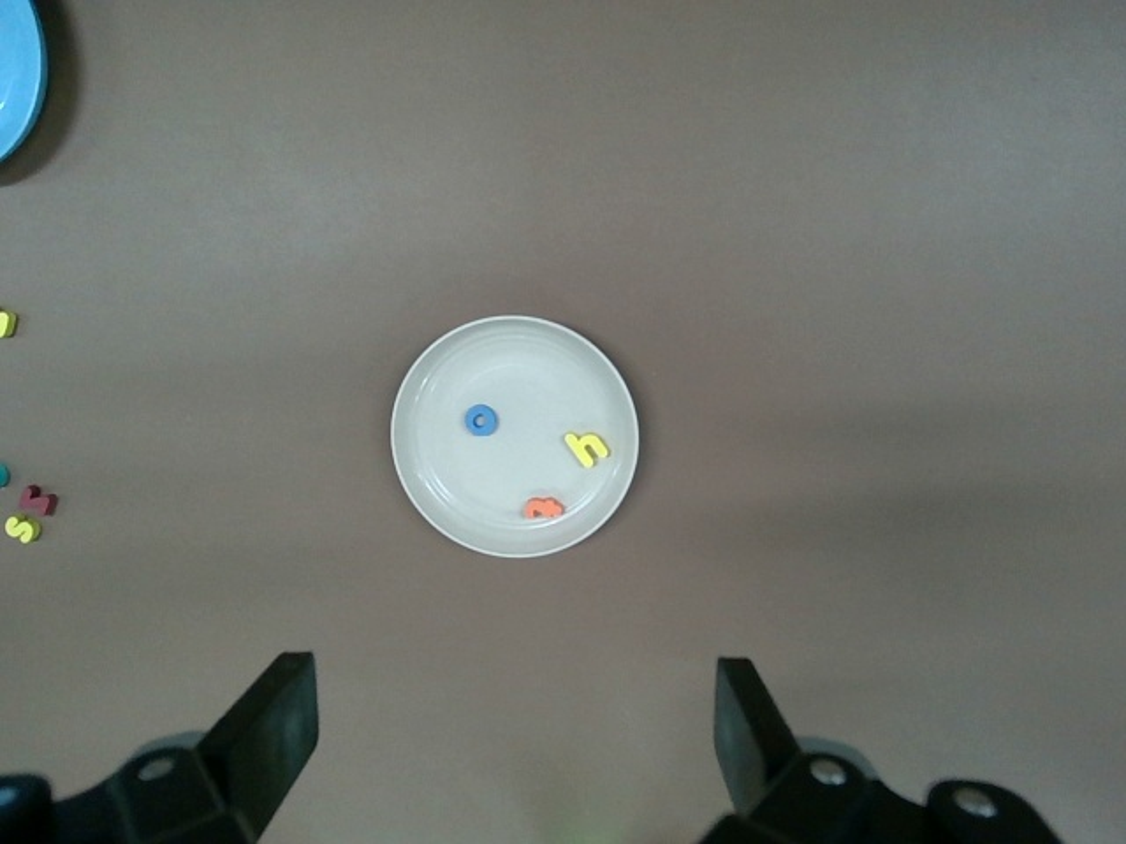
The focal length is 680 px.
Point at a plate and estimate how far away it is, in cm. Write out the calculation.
Pixel: (514, 421)
Edges: (391, 436), (637, 436)
Span in the image = 637 - 391 = 246 px
Physical span ~ 19.9 cm
Distance = focal length * physical span / span in the image = 680 * 19.9 / 246 = 55.0 cm
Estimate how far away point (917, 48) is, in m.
0.49
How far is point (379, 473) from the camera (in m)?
0.58
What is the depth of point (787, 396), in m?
0.55
